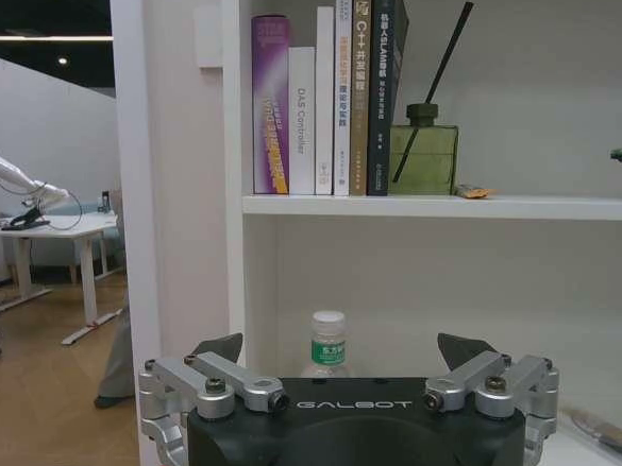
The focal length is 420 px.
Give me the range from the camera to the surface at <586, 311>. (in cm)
Its depth is about 68.1 cm.

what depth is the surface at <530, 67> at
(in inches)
Roughly 24.9 in from the viewpoint.

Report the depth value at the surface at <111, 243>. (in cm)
I'd say 442.7 cm.

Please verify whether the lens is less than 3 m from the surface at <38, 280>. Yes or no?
no

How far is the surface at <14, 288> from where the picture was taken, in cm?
Close to 368.6 cm.

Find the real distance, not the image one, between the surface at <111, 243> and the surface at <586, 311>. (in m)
4.541 m or so.

